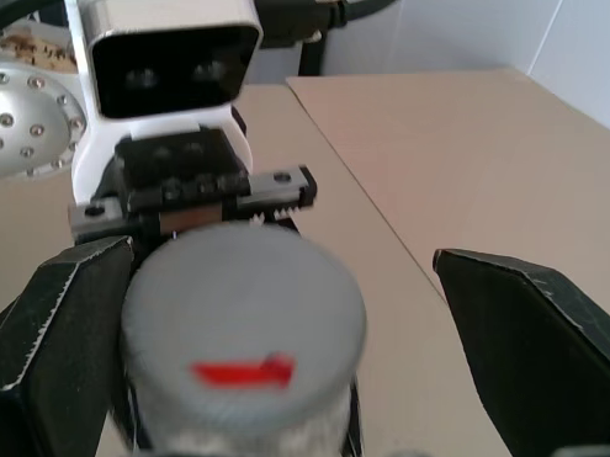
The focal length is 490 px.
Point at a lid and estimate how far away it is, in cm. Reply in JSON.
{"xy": [243, 309], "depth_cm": 9.9}
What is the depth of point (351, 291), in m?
0.104
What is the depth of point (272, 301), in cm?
10.1
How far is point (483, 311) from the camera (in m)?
0.085
